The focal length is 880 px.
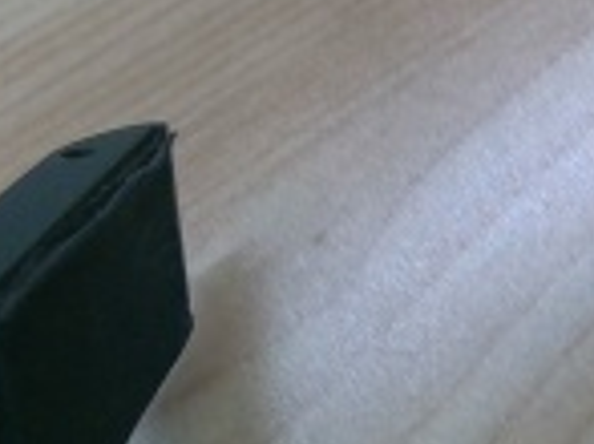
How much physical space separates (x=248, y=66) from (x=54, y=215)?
0.055m

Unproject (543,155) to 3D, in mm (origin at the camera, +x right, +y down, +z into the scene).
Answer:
(34, -9, 116)

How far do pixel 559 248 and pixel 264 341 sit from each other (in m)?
0.040

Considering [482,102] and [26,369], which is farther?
[482,102]

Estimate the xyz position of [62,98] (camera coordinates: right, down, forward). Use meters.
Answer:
(-0.032, -0.017, 0.131)

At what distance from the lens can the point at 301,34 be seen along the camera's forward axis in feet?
0.423

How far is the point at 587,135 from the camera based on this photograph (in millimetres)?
116

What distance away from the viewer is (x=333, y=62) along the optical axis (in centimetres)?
12.7

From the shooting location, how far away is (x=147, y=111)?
0.128 meters

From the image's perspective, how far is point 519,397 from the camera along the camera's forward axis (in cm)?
10.6

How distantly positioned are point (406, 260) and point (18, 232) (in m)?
0.052

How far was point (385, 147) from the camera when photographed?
12.0cm

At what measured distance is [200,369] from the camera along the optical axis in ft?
0.373

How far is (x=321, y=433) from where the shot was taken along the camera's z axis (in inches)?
4.27

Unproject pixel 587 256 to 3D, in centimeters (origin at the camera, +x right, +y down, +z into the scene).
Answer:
(3.8, 0.5, 11.0)

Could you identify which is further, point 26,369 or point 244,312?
point 244,312

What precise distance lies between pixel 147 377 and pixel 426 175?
46 mm

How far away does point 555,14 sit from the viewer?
12.4cm

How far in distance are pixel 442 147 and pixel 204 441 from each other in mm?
48
